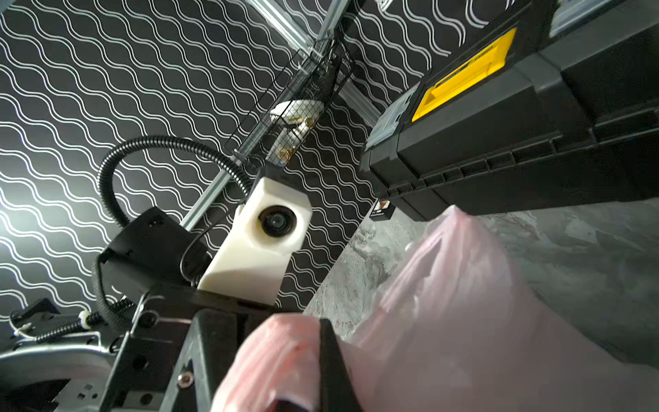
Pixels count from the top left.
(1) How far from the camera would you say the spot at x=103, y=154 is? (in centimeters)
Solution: 54.5 centimeters
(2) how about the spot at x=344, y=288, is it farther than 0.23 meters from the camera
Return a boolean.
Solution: True
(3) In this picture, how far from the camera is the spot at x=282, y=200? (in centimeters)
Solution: 13.4 centimeters
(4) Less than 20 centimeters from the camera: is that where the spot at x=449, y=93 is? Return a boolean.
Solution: False
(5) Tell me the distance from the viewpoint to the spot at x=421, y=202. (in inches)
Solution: 15.9 inches
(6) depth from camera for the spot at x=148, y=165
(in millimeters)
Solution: 575 millimeters
